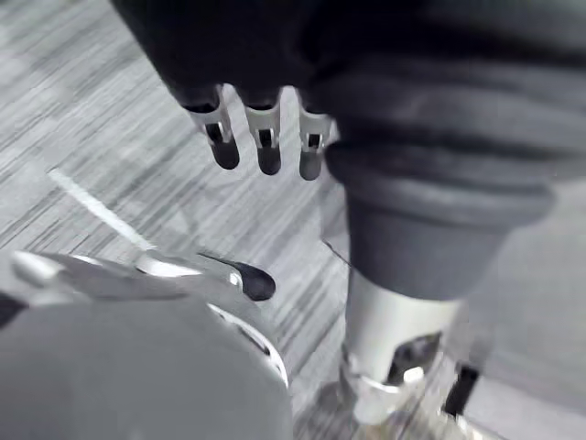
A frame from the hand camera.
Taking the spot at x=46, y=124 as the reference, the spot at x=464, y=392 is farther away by 18 cm.
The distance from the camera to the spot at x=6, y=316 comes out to 11 cm.
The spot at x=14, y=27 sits 51 cm from the camera.
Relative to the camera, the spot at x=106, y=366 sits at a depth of 11 cm.
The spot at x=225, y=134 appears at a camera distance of 15 cm.
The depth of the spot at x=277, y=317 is 59 cm.
